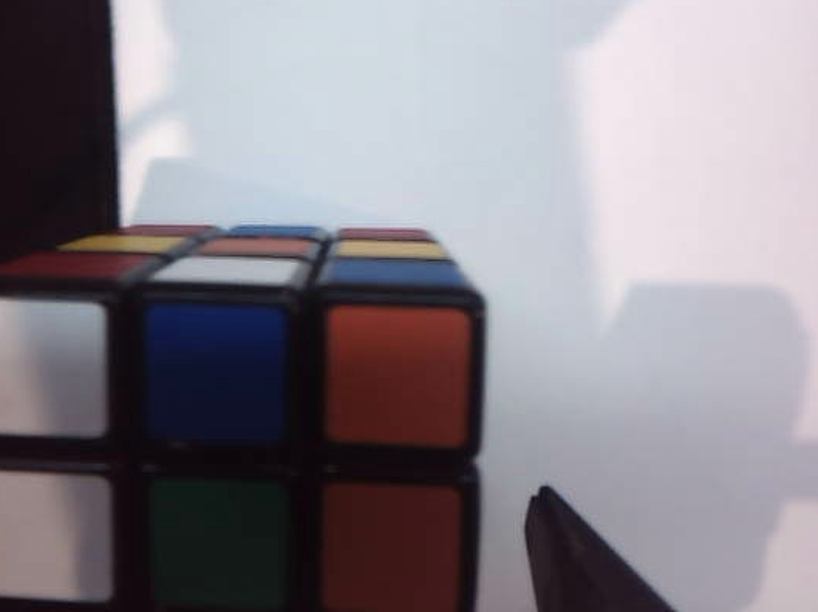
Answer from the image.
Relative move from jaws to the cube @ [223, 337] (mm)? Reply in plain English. It's 3 mm to the left, 34 mm up and 4 mm back.
